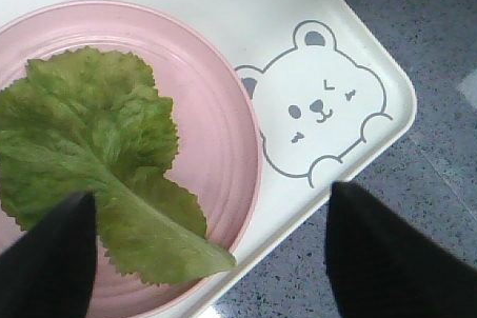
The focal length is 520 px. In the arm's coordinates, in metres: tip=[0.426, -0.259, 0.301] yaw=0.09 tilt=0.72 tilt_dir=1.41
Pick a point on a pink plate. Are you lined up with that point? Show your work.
Pink plate: pixel (217, 164)
Where the gripper would land if lowered straight down: (128, 246)
Error right in the image ~ 0.059 m
Error up in the image ~ 0.054 m
Image right, in the arm's axes = (cos(yaw), sin(yaw)) = (cos(0.09), sin(0.09)) = (0.996, 0.090)
Image up, in the arm's axes = (-sin(yaw), cos(yaw)) = (-0.090, 0.996)
Move = error right * image right + error up * image up = 0.059 * (0.996, 0.090) + 0.054 * (-0.090, 0.996) = (0.054, 0.059) m
Goal = tip + move = (0.426, -0.259) + (0.054, 0.059) = (0.480, -0.200) m
Length of the move = sqrt(0.054**2 + 0.059**2) = 0.080 m
Lined up (within 0.02 m)? 0.080 >= 0.02, so no
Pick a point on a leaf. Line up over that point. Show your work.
Leaf: pixel (81, 125)
Where the gripper would land if lowered straight down: (128, 246)
Error right in the image ~ -0.032 m
Error up in the image ~ 0.071 m
Image right, in the arm's axes = (cos(yaw), sin(yaw)) = (cos(0.09), sin(0.09)) = (0.996, 0.090)
Image up, in the arm's axes = (-sin(yaw), cos(yaw)) = (-0.090, 0.996)
Move = error right * image right + error up * image up = -0.032 * (0.996, 0.090) + 0.071 * (-0.090, 0.996) = (-0.038, 0.068) m
Goal = tip + move = (0.426, -0.259) + (-0.038, 0.068) = (0.388, -0.191) m
Length of the move = sqrt((-0.038)**2 + 0.068**2) = 0.078 m
Already lined up (within 0.02 m)? 0.078 >= 0.02, so no
